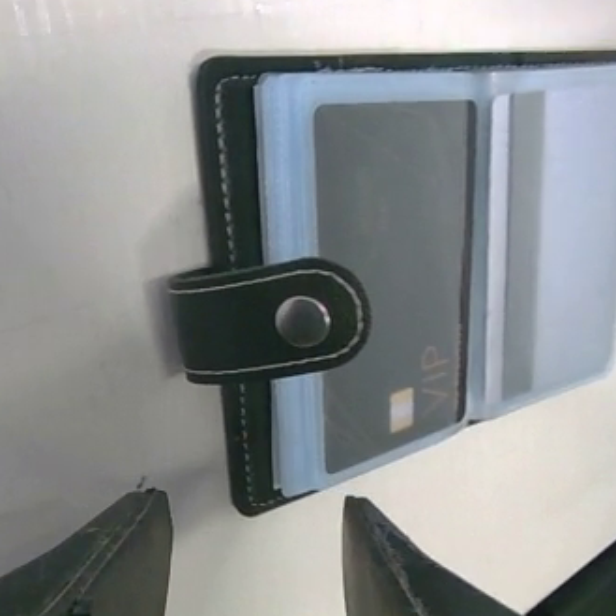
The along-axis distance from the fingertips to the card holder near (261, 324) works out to 1.8 centimeters.
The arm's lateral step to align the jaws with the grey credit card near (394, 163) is 3.3 centimeters right.
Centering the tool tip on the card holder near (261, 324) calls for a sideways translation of 0.3 centimeters right.
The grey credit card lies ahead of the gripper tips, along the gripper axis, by 7.2 centimeters.
